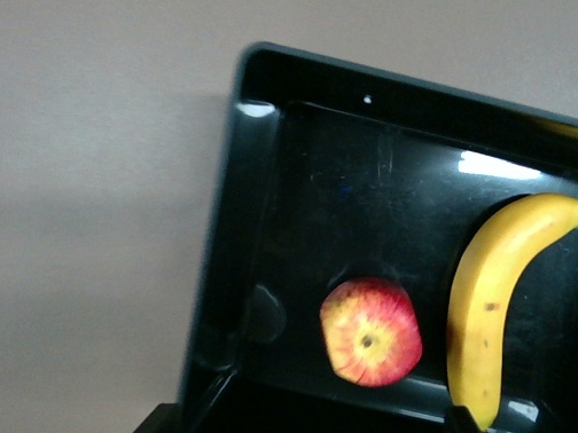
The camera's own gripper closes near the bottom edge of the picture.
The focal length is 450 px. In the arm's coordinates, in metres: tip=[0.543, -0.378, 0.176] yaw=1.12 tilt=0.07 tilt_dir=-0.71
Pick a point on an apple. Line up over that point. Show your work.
Apple: pixel (369, 331)
Spot straight below the gripper: (327, 330)
Gap right in the image ~ 0.027 m
Gap up in the image ~ 0.000 m
Image right, in the arm's axes = (cos(yaw), sin(yaw)) = (cos(1.12), sin(1.12)) = (0.436, 0.900)
Image up, in the arm's axes = (-sin(yaw), cos(yaw)) = (-0.900, 0.436)
Move = gap right * image right + gap up * image up = 0.027 * (0.436, 0.900) + 0.000 * (-0.900, 0.436) = (0.012, 0.024) m
New position = tip + move = (0.543, -0.378) + (0.012, 0.024) = (0.555, -0.354) m
Distance to move = sqrt(0.012**2 + 0.024**2) = 0.027 m
Lined up before the move (within 0.02 m)? 0.027 >= 0.02, so no
